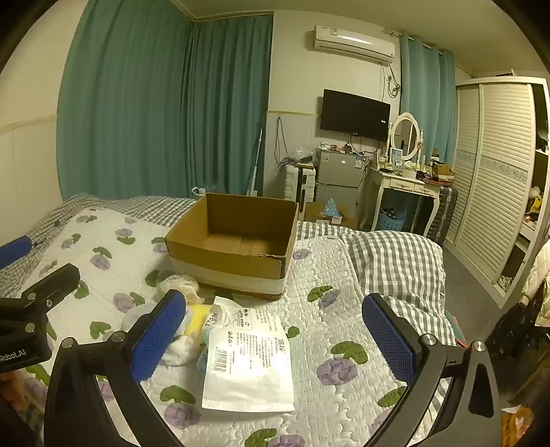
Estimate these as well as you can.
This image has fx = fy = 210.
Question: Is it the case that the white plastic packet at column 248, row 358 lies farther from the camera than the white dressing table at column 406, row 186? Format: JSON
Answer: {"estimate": false}

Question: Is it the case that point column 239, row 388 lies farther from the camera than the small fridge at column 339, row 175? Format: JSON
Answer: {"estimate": false}

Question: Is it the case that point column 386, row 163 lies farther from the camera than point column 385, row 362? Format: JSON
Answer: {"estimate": true}

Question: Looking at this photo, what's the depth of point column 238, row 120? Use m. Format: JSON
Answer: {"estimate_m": 2.07}

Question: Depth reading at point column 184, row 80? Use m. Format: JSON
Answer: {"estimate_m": 1.77}

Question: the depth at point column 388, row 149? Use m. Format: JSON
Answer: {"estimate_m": 1.90}

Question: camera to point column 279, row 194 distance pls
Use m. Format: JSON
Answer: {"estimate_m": 2.31}

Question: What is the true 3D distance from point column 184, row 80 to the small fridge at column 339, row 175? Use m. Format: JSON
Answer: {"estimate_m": 1.97}

